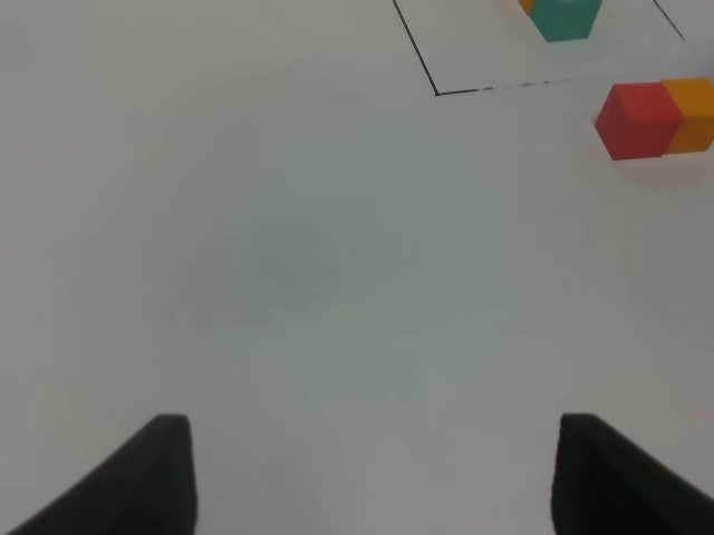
1. Is the red block @ (638, 122) on the left or right of the gripper as seen in the photo?
Right
2. Is the red block @ (638, 122) beyond where the jaws end up after a 200 millimetres advance along their pointing direction?
Yes
